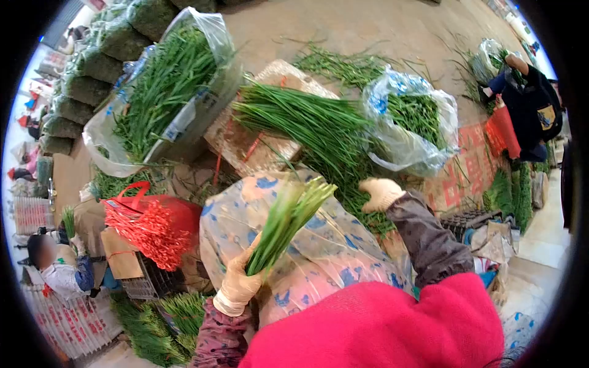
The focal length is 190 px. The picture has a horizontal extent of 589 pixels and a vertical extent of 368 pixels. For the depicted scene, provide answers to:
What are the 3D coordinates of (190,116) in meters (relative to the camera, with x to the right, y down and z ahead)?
(-0.264, -0.185, 0.428)

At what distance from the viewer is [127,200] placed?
53.1 cm

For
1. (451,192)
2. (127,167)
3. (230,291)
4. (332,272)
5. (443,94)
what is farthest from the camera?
(451,192)

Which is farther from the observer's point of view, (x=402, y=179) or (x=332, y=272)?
(x=402, y=179)

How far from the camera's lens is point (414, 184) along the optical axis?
849 millimetres

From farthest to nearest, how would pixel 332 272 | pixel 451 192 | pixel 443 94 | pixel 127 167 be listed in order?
pixel 451 192 > pixel 443 94 > pixel 127 167 > pixel 332 272

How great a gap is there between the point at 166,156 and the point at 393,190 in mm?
660

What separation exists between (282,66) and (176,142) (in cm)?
47.2

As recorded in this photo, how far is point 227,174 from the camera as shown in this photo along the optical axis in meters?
0.921

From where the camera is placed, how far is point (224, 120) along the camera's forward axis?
0.631 metres

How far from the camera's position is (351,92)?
873mm

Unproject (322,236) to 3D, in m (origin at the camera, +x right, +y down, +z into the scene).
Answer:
(0.070, 0.107, 0.387)

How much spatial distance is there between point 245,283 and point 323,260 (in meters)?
0.147

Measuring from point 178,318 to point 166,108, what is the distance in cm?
108.1

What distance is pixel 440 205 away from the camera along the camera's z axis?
0.837m

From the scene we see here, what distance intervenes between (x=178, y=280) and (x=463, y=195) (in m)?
1.886

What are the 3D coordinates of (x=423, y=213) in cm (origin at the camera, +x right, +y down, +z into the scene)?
(27.2, 5.5, 30.8)

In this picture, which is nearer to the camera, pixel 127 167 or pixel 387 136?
pixel 127 167

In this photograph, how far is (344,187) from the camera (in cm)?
81.8

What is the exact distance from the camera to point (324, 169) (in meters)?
0.836

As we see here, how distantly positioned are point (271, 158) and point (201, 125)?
26.6 centimetres

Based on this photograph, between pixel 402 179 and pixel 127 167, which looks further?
pixel 402 179

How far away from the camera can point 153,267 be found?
721mm
